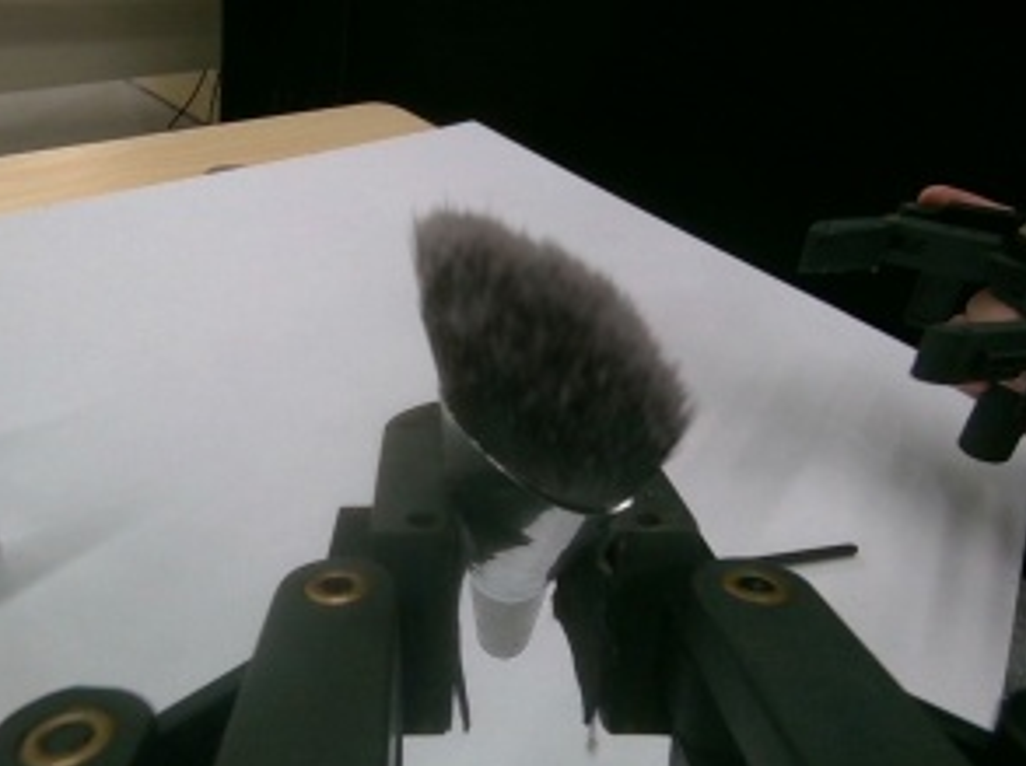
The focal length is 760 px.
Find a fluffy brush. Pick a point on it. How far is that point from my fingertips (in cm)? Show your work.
Where the fingertips would meet: at (496, 470), depth ~ 11.4 cm
Fluffy brush: at (562, 393), depth ~ 7.0 cm
Ahead = object depth - fingertip depth = 7.0 - 11.4 = -4.4 cm
Right of the fingertips ~ 0.2 cm
Down from the fingertips ~ -1.0 cm
Distance = sqrt(ahead**2 + right**2 + down**2) = sqrt((-4.4)**2 + 0.2**2 + (-1.0)**2) = 4.5 cm
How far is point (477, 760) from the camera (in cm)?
23.5
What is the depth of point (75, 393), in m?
0.31
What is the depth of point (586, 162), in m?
1.18
